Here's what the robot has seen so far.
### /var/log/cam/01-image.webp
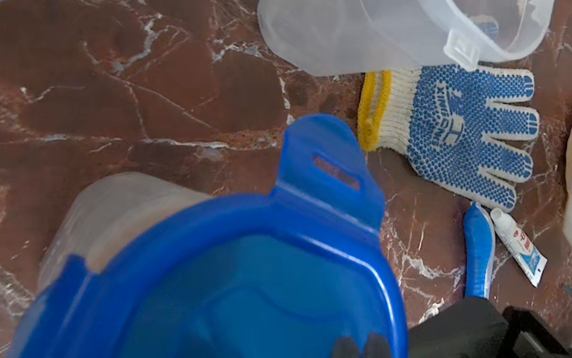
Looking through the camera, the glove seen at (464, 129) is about 318 mm away.
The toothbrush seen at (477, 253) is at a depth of 334 mm.
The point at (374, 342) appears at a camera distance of 92 mm.
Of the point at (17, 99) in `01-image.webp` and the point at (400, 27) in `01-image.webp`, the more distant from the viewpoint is the point at (17, 99) in `01-image.webp`.
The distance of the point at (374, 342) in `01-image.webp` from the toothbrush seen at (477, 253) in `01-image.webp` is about 280 mm.
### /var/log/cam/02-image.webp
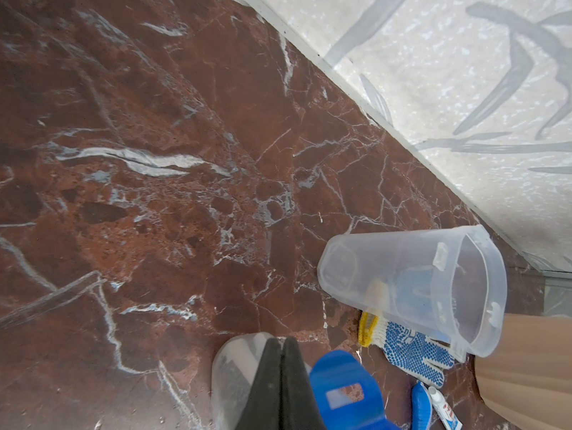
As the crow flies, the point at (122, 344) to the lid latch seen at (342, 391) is 166 mm.
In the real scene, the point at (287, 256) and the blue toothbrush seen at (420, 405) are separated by 273 mm, point to point.
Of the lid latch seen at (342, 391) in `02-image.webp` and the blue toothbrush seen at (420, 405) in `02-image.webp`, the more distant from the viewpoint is the blue toothbrush.
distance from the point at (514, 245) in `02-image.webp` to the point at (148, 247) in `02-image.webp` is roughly 719 mm
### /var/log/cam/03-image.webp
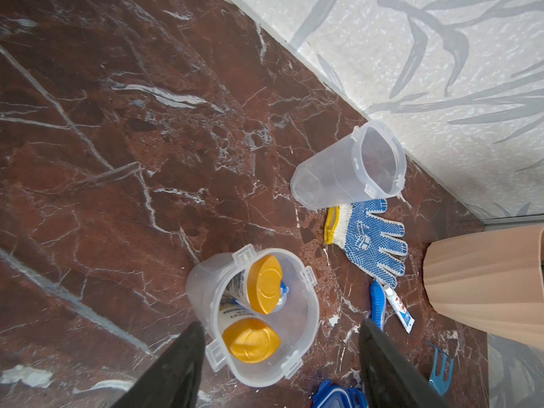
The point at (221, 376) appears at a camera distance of 264 mm.
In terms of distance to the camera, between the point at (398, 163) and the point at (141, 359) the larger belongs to the point at (398, 163).
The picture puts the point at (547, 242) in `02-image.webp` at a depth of 548 mm.
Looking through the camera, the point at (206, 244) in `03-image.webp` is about 278 mm away.
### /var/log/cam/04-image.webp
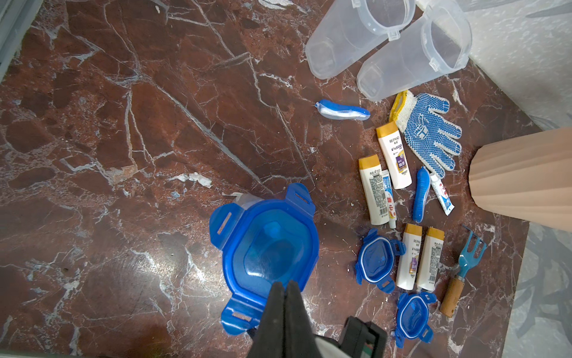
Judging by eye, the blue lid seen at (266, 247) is 166 mm from the camera.
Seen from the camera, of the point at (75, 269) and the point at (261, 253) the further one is the point at (75, 269).
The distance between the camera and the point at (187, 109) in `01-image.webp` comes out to 229 mm.
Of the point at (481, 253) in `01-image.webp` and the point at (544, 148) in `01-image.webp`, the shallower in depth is the point at (481, 253) in `01-image.webp`.
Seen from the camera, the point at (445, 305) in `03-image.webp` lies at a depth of 444 mm.
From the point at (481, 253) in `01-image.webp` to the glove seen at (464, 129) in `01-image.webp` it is 98 mm.
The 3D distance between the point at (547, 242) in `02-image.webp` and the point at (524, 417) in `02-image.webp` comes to 372 mm.
